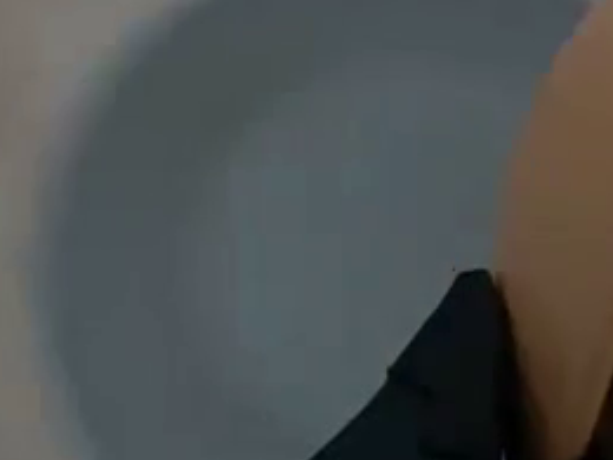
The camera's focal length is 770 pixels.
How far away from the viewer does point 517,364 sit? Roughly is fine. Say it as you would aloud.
eight centimetres
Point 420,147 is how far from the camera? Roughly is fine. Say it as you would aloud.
twenty-three centimetres
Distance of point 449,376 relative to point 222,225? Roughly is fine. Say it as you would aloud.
sixteen centimetres
